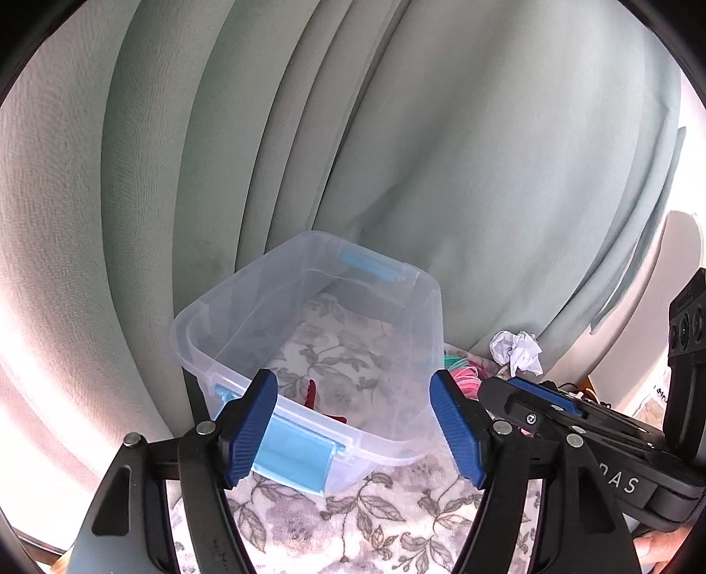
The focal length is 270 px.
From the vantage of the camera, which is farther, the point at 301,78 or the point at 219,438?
the point at 301,78

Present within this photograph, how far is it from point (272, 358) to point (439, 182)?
37.1cm

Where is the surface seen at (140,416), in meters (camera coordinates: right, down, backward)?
(-0.144, 0.078, -0.133)

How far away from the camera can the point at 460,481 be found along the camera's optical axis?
286mm

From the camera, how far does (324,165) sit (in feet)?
1.12

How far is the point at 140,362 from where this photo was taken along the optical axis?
0.485 feet

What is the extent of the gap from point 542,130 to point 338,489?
553 millimetres

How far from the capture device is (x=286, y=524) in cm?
19.9

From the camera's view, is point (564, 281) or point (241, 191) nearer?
point (241, 191)

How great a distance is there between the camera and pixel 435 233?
1.410 feet

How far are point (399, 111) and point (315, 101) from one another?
0.14 meters

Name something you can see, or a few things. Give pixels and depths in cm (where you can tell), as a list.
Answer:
- green curtain (397,155): 37.6 cm
- clear plastic bin (424,309)

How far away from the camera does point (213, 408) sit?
176 millimetres

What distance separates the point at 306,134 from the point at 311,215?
0.440ft

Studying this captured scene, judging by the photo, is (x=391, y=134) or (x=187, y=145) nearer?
(x=187, y=145)

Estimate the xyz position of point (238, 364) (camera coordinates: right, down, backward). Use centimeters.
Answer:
(-12.6, 6.9, -28.1)

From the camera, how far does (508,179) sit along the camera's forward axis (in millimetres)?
337

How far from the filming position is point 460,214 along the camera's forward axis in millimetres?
396
